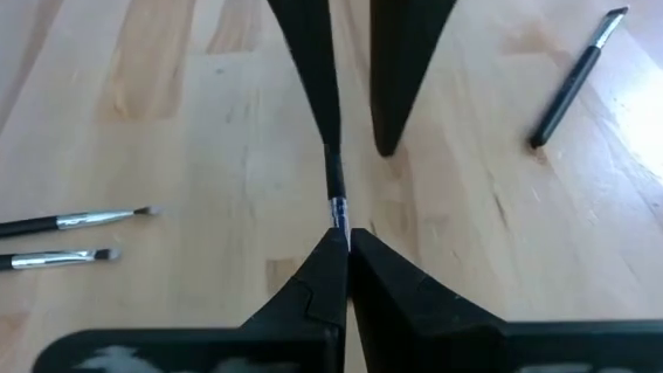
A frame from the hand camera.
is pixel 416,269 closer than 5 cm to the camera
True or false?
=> false
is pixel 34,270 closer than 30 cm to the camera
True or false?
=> true
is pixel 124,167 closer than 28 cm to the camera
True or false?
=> true
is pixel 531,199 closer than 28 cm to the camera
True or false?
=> true
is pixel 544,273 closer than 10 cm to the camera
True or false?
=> false
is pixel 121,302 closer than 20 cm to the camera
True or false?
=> true
